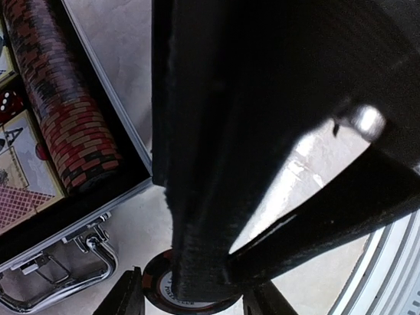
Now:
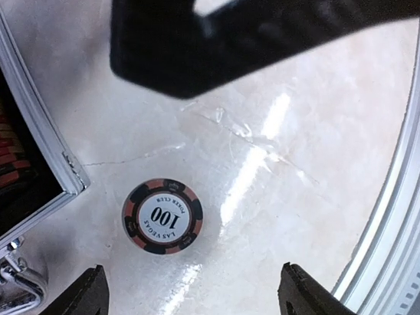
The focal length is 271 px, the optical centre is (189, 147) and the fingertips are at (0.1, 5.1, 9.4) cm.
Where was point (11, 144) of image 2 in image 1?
[111, 142]
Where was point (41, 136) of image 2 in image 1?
[133, 138]
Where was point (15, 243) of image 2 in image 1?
[105, 216]
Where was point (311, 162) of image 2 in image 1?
[326, 169]
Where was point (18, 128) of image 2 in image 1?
[115, 132]
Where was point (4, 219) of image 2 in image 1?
[101, 196]
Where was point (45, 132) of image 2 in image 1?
[135, 136]
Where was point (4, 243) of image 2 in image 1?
[97, 215]
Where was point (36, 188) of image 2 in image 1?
[128, 174]
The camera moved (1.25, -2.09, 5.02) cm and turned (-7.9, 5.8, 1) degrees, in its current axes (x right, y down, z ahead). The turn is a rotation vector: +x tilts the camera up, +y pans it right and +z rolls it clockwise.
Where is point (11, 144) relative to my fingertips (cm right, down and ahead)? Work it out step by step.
Same point in image 1: (111, 142)
Lens distortion: too large to triangulate
Depth ≈ 9.3 cm
Right of the camera ≈ -7.2 cm
Down from the camera ≈ -0.1 cm
From the fingertips = (right, down, depth) − fingertips = (-7.2, -0.1, 9.3) − (0.1, 5.1, 9.4) = (-7.3, -5.2, -0.1) cm
Would the fingertips close on that exact spot? no
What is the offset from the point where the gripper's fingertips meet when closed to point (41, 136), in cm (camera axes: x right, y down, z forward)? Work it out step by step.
Same point in image 1: (133, 138)
Lens distortion: too large to triangulate
Depth ≈ 9.5 cm
Right of the camera ≈ -5.8 cm
Down from the camera ≈ -0.5 cm
From the fingertips = (right, down, depth) − fingertips = (-5.8, -0.5, 9.5) − (0.1, 5.1, 9.4) = (-5.9, -5.6, 0.1) cm
Would the fingertips close on that exact spot? no
